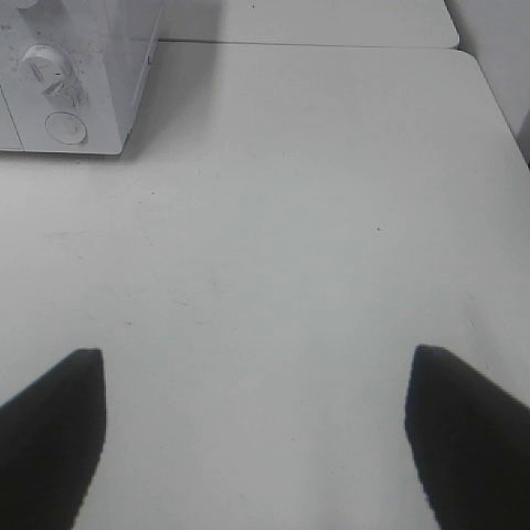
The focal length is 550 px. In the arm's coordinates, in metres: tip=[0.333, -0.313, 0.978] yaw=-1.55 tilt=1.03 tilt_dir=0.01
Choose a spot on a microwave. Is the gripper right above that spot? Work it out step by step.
Microwave: pixel (43, 76)
Where the gripper would land: below the picture
Offset right in the picture ≈ -0.162 m
Offset up in the picture ≈ 0.331 m
Picture right, in the arm's axes = (cos(yaw), sin(yaw)) = (cos(-1.55), sin(-1.55)) = (0.021, -1.000)
Picture up, in the arm's axes = (-sin(yaw), cos(yaw)) = (1.000, 0.021)
Move = offset right × picture right + offset up × picture up = -0.162 × (0.021, -1.000) + 0.331 × (1.000, 0.021) = (0.328, 0.169) m
Target = tip + move = (0.333, -0.313) + (0.328, 0.169) = (0.661, -0.144) m
Length of the move = √(0.328² + 0.169²) = 0.369 m
Lined up (within 0.02 m)? 0.369 ≥ 0.02, so no
